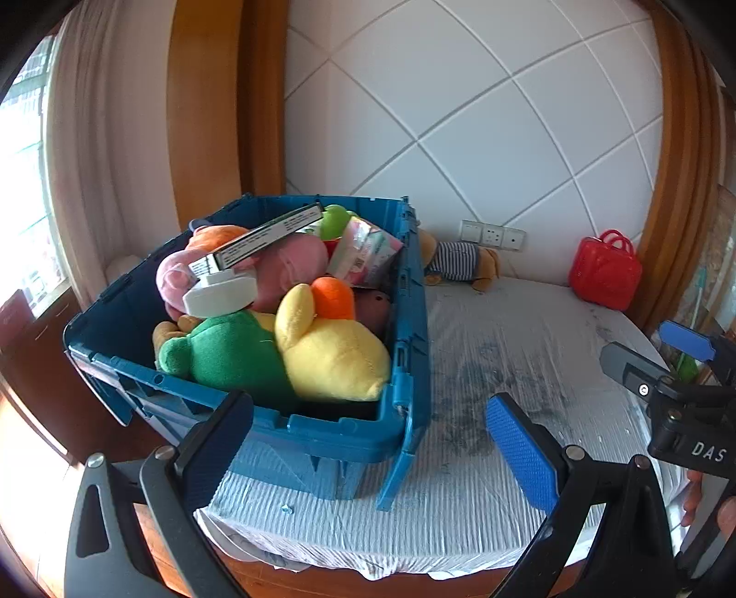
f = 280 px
is the green plush near (x=229, y=354) further away than 41 cm from cam
A. Yes
B. No
Answer:
B.
Compared with the white charger near (x=221, y=295), is the long box near (x=257, y=239) closer to the camera?
A. No
B. Yes
Answer:
A.
I'm trying to figure out how much farther back the red toy bag near (x=605, y=271) is than the blue crate near (x=404, y=331). Any idea?
A. 29.8 cm
B. 52.2 cm
Answer:
B.
